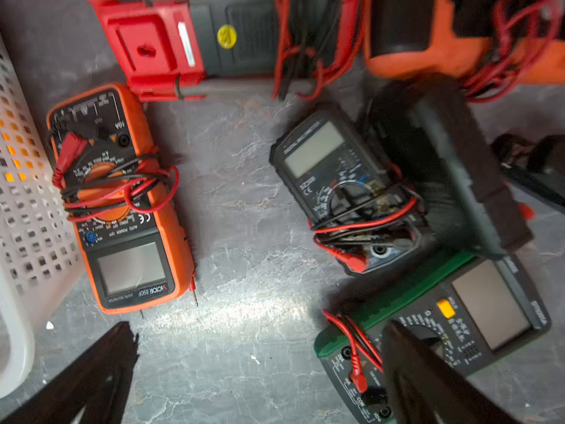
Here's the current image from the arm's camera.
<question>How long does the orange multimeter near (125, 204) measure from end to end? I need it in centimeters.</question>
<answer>about 16.8 cm</answer>
